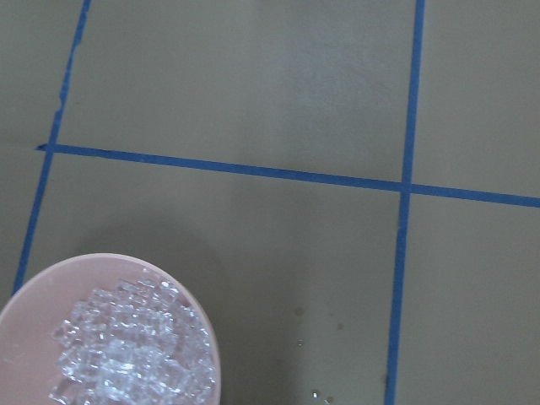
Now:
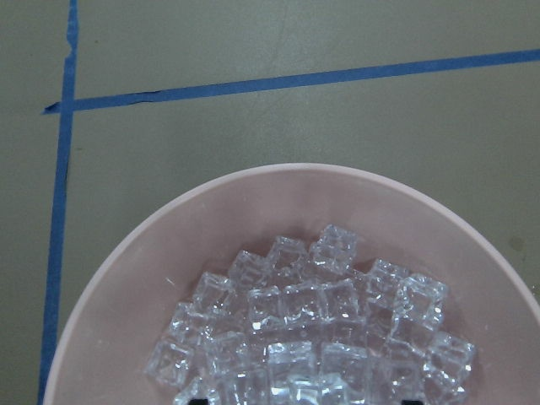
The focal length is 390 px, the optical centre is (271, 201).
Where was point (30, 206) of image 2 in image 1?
[17, 211]
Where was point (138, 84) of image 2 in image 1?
[98, 142]
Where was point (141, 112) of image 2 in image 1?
[95, 163]
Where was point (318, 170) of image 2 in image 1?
[138, 263]
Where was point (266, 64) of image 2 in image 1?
[182, 147]
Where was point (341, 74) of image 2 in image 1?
[229, 166]
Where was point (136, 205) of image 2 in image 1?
[78, 227]
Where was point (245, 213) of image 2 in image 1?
[113, 266]
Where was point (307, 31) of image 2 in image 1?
[217, 128]
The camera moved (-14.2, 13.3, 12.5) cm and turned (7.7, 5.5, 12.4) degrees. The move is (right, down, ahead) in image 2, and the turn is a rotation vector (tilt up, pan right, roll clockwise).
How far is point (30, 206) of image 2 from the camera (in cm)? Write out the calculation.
Same point in image 1: (17, 211)
Lens distortion: small
Without the rotation = (17, 211) rotated by (-7.7, -5.5, -12.4) degrees = (-32, 331)
Disparity in y = 331 - 206 = 125 px
Pixels from centre = 331 - 201 = 130 px
Depth = (focal length · move down - pixels from centre · move ahead) / disparity = (390 · 13.3 - 130 · 12.5) / 125 = (5187 - 1625) / 125 = 3562 / 125 = 28.5 cm
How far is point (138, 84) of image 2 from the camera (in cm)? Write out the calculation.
Same point in image 1: (98, 142)
Lens distortion: small
Without the rotation = (98, 142) rotated by (-7.7, -5.5, -12.4) degrees = (49, 237)
Disparity in y = 237 - 84 = 153 px
Pixels from centre = 237 - 201 = 36 px
Depth = (focal length · move down - pixels from centre · move ahead) / disparity = (390 · 13.3 - 36 · 12.5) / 153 = (5187 - 450) / 153 = 4737 / 153 = 31.0 cm
